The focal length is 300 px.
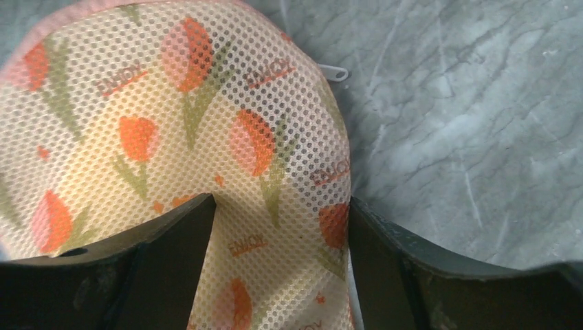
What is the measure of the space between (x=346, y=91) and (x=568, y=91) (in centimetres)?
10.8

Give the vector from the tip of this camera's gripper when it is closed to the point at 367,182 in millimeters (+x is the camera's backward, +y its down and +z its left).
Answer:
(-11, -9, -48)

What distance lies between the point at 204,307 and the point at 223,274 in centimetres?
1.8

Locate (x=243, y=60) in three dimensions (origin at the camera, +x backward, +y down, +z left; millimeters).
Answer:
(-126, -45, 20)

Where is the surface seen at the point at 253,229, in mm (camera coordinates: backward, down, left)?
(-134, 29, 17)

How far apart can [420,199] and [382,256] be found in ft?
0.271

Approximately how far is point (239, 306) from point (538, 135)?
0.170 m

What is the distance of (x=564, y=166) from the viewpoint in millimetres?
149

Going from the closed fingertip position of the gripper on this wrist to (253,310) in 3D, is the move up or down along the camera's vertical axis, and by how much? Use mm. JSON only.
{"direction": "down", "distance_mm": 49}

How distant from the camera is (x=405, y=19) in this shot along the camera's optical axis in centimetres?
14.8

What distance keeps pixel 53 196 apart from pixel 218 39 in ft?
0.337

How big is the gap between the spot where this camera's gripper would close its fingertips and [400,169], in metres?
0.067

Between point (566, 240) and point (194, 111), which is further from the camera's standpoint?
point (566, 240)

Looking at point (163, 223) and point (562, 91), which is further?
point (562, 91)

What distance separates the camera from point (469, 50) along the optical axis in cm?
14.7

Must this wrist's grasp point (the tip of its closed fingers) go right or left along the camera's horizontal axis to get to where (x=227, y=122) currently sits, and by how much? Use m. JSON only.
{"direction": "left", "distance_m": 0.022}

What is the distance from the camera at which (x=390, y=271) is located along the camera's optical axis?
8.2 cm

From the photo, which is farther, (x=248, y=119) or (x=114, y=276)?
(x=248, y=119)

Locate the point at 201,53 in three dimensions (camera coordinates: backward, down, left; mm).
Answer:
(-126, -48, 38)

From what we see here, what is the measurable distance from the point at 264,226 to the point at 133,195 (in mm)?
62

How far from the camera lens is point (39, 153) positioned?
13.2 cm

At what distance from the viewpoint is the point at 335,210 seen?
132 millimetres

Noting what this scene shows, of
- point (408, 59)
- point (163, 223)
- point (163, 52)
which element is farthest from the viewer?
point (408, 59)

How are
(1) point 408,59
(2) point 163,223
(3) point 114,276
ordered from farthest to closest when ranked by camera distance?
(1) point 408,59
(2) point 163,223
(3) point 114,276

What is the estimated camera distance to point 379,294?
0.299 feet

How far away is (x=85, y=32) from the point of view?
0.402 feet

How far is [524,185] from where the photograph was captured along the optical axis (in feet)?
0.499
